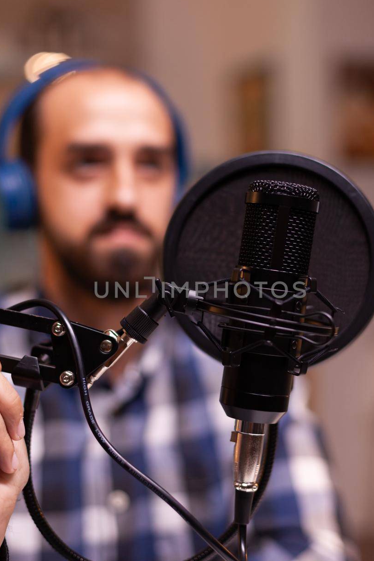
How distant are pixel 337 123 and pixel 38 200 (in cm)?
171

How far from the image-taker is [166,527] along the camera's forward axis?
950 millimetres

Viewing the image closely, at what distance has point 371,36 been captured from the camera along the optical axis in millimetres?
2583

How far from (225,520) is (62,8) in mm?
2581

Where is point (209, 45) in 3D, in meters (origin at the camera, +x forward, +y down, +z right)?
(2.91, -0.91, 0.09)

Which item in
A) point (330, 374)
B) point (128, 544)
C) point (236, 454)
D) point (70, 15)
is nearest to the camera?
point (236, 454)

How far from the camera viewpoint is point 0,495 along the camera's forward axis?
46cm

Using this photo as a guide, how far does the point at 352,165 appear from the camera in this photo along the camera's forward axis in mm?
2521

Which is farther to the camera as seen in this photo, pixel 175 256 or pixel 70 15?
pixel 70 15

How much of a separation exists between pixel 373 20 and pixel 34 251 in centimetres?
141

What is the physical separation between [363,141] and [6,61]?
1.55m

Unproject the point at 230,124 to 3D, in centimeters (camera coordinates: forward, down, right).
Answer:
(283, -59, 16)

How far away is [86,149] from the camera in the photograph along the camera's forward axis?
963 millimetres

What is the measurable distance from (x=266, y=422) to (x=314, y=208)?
122mm

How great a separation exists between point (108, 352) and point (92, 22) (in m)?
2.83

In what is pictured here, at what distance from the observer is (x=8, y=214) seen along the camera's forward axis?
106 cm

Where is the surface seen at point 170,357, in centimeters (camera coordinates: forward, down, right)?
(110, 11, -2)

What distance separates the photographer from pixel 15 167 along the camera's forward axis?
104 cm

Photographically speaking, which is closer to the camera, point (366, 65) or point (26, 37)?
point (366, 65)

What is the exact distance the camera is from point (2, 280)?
7.79ft

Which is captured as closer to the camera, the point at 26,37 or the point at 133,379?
the point at 133,379

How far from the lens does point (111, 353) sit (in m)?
0.43

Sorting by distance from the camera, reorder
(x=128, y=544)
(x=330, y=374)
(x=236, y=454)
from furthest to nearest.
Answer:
(x=330, y=374), (x=128, y=544), (x=236, y=454)
